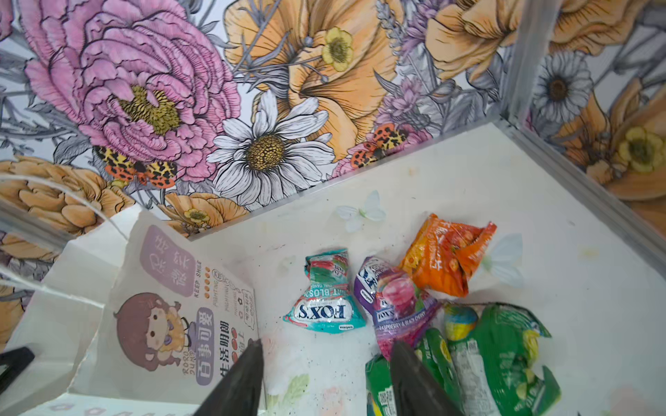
(1) Suppose a robot must pull the green packet at x=493, y=345, not push it, so it lines up with the image centre. Which side of the green packet at x=493, y=345 should the gripper hold, left or right?
Solution: left
(2) When the slippery orange packet at x=442, y=259 is spotted after the teal packet at x=324, y=311 during a straight side-to-side glance across the photo, toward which side, right or left, is the glance moving?
Solution: right
(3) Looking at this photo directly, which side of the picture is the green packet at x=493, y=345 on, left or right?
Solution: right
(4) Swiping the slippery orange packet at x=442, y=259 toward the gripper: left or right, from the camera's view?
Solution: left
(5) With a dark bar growing down from the image's top, would the green packet at x=493, y=345 stay uncovered longer than the slippery orange packet at x=442, y=259?
Solution: yes
